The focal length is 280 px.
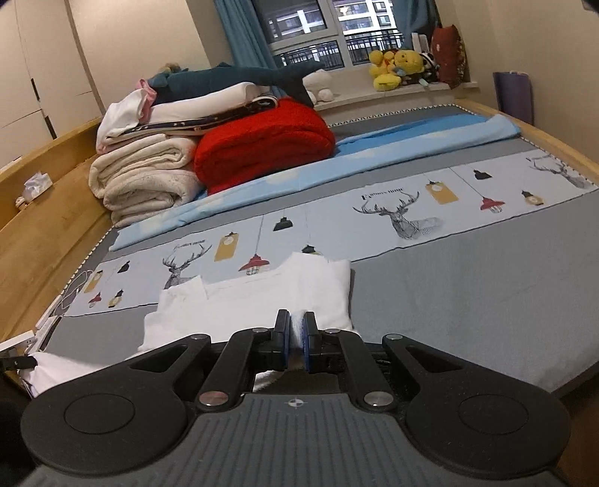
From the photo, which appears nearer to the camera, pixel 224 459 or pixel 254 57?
pixel 224 459

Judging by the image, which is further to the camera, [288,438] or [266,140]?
[266,140]

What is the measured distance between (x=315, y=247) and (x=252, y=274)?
15.9cm

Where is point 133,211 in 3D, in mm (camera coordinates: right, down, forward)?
(-789, -191, 1186)

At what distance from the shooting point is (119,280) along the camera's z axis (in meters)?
0.832

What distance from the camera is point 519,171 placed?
2.072 feet

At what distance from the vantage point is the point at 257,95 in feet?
3.456

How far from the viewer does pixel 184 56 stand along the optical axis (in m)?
1.203

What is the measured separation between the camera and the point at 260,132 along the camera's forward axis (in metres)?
0.978

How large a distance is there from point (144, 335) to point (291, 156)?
2.699ft

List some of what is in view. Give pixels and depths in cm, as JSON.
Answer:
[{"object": "shirt", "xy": [270, 300], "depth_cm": 55.0}, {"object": "red folded blanket", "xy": [262, 146], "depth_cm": 102.0}, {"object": "light blue sheet", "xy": [339, 160], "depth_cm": 97.9}]

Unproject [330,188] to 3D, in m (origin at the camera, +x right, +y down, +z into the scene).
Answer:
(0.106, -0.199, 0.875)

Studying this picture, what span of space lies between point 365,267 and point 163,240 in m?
0.753

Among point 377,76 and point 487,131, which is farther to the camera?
point 377,76

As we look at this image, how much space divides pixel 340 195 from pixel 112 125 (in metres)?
1.102

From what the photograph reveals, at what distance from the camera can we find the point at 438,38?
3.734 ft

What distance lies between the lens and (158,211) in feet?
3.834

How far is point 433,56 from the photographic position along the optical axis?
124.5cm
